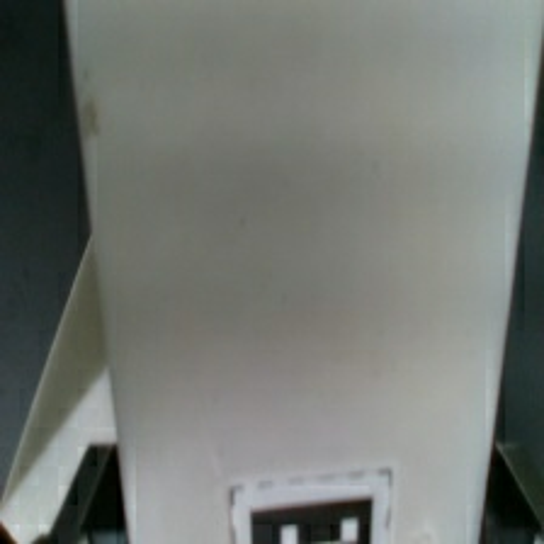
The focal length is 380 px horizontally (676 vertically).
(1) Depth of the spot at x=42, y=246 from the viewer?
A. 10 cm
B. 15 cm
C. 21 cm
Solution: C.
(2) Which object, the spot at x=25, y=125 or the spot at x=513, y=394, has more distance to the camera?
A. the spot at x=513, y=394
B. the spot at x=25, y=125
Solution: A.
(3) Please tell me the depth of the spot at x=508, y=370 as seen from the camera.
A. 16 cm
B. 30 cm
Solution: B.
